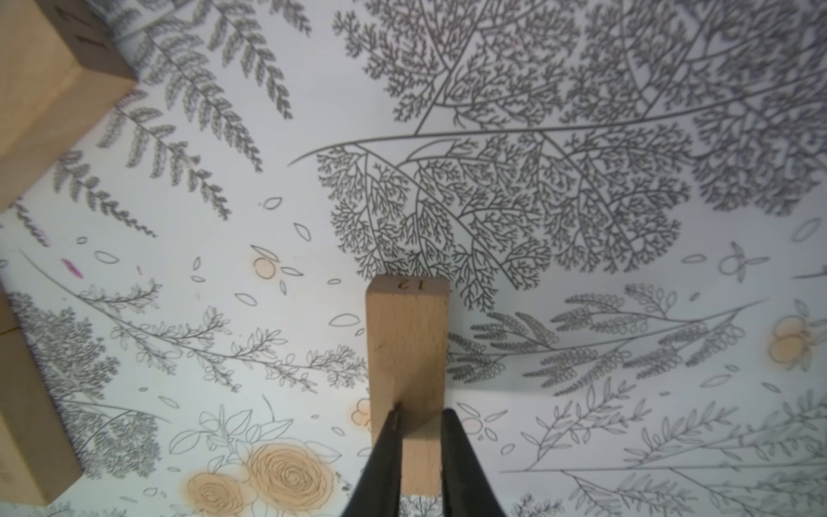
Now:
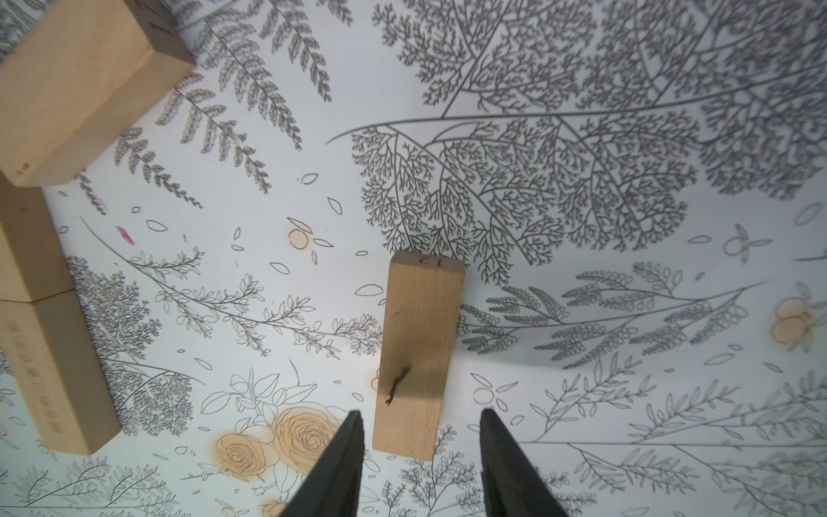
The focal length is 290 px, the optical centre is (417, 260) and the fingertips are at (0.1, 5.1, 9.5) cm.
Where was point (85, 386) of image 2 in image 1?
[37, 432]
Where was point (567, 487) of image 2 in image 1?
[561, 514]
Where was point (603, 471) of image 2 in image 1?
[598, 497]
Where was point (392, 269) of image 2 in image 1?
[369, 298]
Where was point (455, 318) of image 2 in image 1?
[444, 345]
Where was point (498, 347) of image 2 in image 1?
[485, 375]
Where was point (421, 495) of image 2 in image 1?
out of view
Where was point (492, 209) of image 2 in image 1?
[473, 231]
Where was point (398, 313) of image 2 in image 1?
[382, 345]
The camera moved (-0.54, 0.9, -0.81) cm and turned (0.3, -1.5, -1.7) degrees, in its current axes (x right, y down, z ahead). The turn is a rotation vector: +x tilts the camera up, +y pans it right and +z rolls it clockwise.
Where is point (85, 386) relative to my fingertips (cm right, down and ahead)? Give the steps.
Same point in image 1: (37, 432)
Lens distortion: small
With the camera's turn undone = (37, 432) rotated by (-0.3, 1.5, 1.7) degrees = (51, 417)
Parallax in x = 51 - 85 = -34 px
Pixels from centre = 51 - 417 = -366 px
Depth = (focal length · move right - pixels from centre · move ahead) / parallax = (290 · (-0.54) - (-366) · (-0.81)) / (-34) = (-156.6 - 296.46) / (-34) = -453.06 / (-34) = 13.3 cm
Right of the camera ≈ -15.3 cm
Down from the camera ≈ 5.4 cm
Offset = (right, down, depth) - fingertips = (-15.3, 5.4, 13.3) - (0.1, 5.1, 9.5) = (-15.4, 0.3, 3.8) cm
Would the fingertips close on that exact spot? no
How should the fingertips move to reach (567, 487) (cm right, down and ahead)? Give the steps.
Same point in image 1: (561, 514)
Lens distortion: small
With the camera's turn undone = (561, 514) rotated by (-0.3, 1.5, 1.7) degrees = (563, 524)
Parallax in y = 524 - 487 = 37 px
Pixels from centre = 524 - 260 = 264 px
Depth = (focal length · move down - pixels from centre · move ahead) / parallax = (290 · 0.9 - 264 · (-0.81)) / 37 = (261 - (-213.84)) / 37 = 474.84 / 37 = 12.8 cm
Right of the camera ≈ 6.6 cm
Down from the camera ≈ 9.4 cm
Offset = (right, down, depth) - fingertips = (6.6, 9.4, 12.8) - (0.1, 5.1, 9.5) = (6.5, 4.3, 3.3) cm
Would the fingertips close on that exact spot? no
